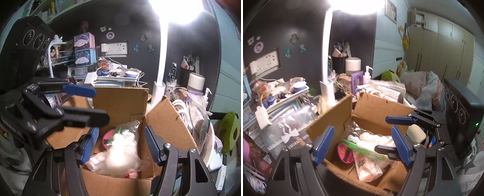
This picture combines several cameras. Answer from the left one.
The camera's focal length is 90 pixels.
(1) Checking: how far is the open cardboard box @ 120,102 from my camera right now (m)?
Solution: 0.214 m.
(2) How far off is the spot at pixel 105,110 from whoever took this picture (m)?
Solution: 0.231 m.
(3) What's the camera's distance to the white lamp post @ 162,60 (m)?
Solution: 0.319 m.
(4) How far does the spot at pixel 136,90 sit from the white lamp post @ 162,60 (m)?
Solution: 0.234 m.
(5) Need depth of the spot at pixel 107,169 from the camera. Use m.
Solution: 0.129 m.
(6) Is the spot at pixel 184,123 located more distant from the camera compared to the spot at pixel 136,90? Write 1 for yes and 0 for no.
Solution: 0
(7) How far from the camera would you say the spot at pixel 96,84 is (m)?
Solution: 0.409 m.
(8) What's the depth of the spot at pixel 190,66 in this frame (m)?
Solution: 0.360 m.
